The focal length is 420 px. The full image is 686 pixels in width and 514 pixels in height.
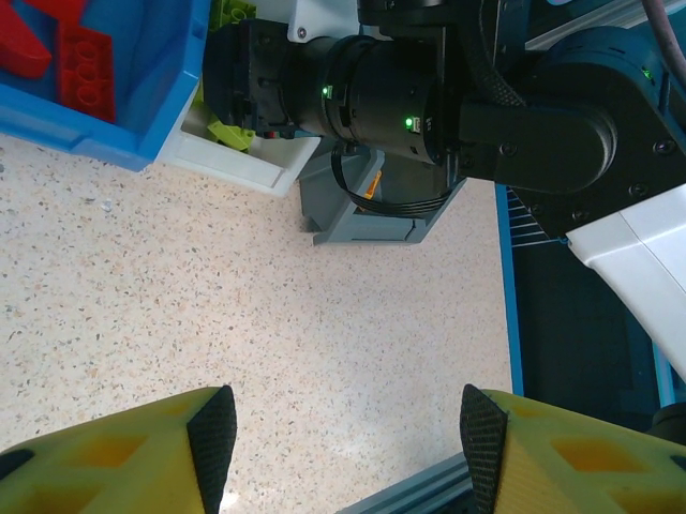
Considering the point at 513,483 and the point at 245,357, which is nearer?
the point at 513,483

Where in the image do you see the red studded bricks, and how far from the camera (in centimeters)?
(87, 70), 28.4 centimeters

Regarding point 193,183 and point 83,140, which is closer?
point 83,140

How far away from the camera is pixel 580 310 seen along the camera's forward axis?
0.715 metres

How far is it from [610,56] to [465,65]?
55mm

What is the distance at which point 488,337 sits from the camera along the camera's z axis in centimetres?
68.2

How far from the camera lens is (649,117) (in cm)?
14.3

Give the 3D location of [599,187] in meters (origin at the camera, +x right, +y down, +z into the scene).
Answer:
(0.102, -0.027, 0.164)

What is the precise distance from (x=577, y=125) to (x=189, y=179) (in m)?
0.298

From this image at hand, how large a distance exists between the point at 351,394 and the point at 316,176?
235 mm

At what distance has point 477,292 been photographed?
675mm

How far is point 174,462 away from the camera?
0.064 meters

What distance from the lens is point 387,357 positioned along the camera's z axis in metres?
0.503

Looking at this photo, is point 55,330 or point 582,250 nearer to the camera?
point 582,250

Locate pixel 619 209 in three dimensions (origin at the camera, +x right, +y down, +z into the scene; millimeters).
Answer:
(111, -19, 166)

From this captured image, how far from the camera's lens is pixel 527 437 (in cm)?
6.7

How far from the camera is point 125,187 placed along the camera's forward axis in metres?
0.316

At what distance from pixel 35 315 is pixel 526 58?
32.3 cm
